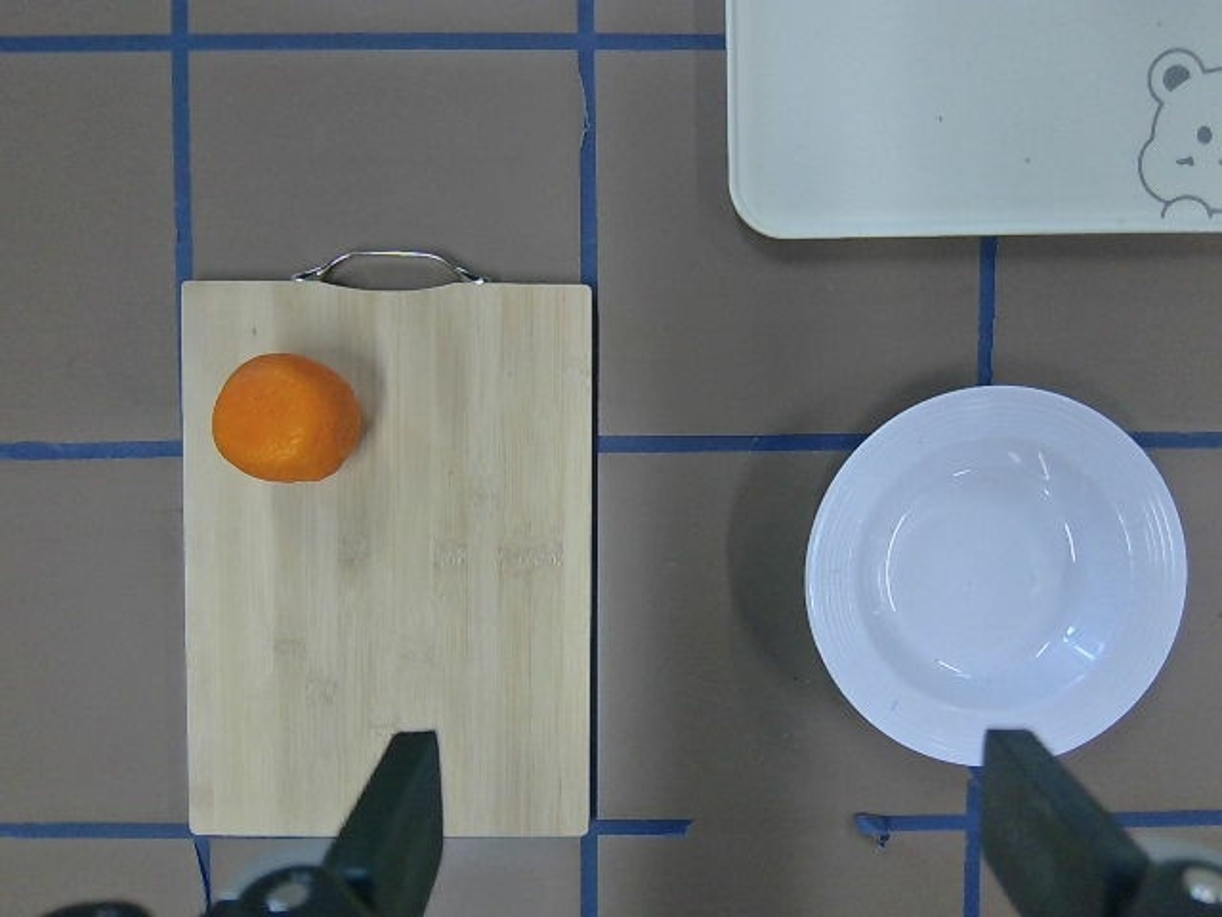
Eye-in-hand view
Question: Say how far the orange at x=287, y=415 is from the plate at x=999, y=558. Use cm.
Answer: 42.0 cm

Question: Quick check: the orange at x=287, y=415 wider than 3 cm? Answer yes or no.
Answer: yes

